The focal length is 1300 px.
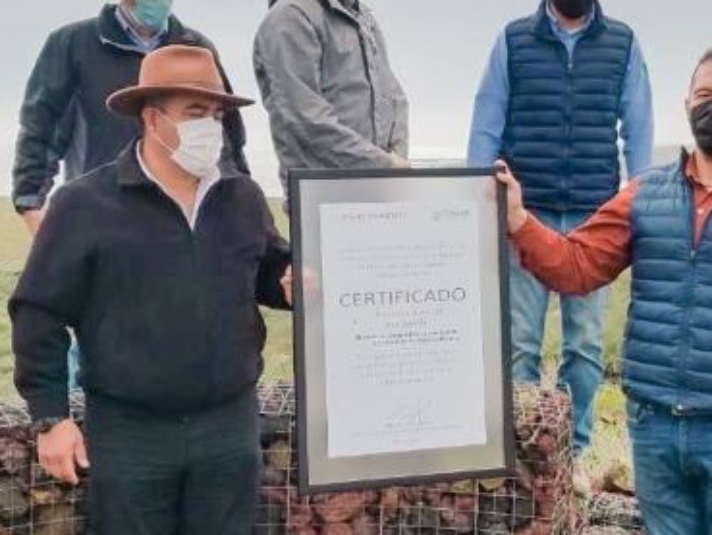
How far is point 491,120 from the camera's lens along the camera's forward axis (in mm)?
6892

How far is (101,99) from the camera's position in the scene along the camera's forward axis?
6.39m

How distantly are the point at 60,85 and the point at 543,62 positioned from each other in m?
2.46

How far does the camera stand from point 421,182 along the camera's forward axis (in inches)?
198

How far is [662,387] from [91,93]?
10.6ft

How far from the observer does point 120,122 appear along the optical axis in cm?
640

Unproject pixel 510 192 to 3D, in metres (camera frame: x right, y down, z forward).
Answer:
(0.61, -0.30, 5.12)

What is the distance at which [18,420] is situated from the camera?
532 centimetres

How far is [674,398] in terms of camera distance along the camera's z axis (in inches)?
183

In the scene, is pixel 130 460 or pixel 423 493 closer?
pixel 130 460

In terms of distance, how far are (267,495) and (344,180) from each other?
1.44m

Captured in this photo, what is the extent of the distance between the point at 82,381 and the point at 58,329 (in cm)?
23

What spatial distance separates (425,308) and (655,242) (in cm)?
95

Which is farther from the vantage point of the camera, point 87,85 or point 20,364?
point 87,85

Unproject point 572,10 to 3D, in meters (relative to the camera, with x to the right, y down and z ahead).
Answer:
(1.12, -1.33, 6.66)

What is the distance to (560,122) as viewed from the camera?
22.1ft

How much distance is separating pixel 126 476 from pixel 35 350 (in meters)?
0.56

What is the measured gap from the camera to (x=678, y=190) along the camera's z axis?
4.73 m

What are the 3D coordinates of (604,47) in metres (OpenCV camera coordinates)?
(1.30, -1.15, 6.72)

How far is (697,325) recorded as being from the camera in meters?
4.62
